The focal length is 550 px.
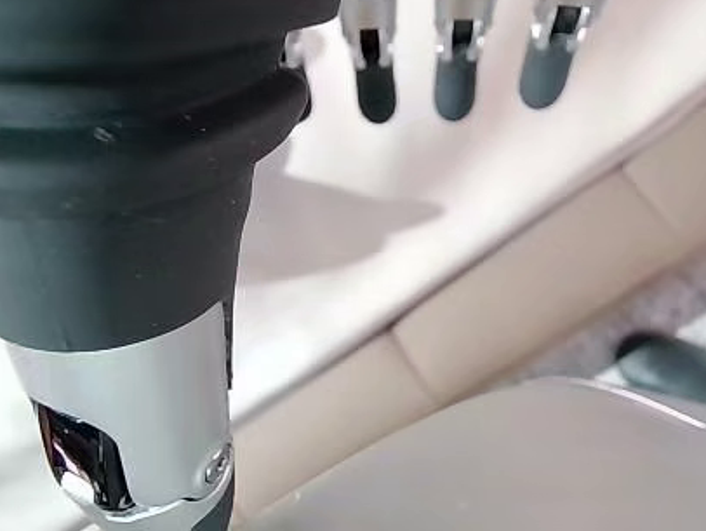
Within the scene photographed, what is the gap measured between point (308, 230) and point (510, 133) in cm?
13.7

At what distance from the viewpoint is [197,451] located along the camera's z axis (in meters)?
0.09

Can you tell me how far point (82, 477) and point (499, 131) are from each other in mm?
296

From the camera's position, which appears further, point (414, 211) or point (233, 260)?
point (414, 211)

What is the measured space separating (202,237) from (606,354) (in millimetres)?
586

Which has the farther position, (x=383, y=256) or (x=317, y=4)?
(x=383, y=256)

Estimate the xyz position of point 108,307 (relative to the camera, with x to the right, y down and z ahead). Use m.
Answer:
(-0.028, 0.005, 0.065)

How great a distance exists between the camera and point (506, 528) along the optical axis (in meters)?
0.11

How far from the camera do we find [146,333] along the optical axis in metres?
0.07

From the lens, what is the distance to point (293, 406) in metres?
0.46

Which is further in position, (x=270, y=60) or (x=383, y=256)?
(x=383, y=256)

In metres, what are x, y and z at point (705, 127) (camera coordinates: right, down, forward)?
(0.231, -0.090, 0.350)

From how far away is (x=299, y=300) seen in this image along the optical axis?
0.38 meters

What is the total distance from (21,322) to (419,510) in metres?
0.08

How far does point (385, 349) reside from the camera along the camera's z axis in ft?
1.41

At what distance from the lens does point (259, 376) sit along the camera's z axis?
42.6 cm

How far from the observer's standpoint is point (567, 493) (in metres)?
0.12

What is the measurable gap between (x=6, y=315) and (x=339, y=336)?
0.35m

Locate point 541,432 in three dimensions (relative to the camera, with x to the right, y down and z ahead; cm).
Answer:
(5.1, 4.4, 14.6)

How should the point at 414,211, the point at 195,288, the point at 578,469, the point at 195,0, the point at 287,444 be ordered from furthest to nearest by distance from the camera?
the point at 287,444, the point at 414,211, the point at 578,469, the point at 195,288, the point at 195,0

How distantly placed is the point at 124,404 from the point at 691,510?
133mm

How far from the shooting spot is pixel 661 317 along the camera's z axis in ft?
1.82

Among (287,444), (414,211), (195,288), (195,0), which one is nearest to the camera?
(195,0)
